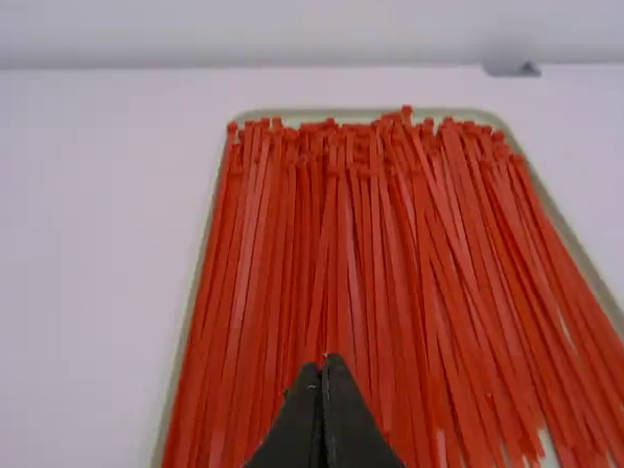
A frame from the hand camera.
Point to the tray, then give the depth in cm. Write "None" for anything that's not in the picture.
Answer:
[193, 300], 25.5 cm
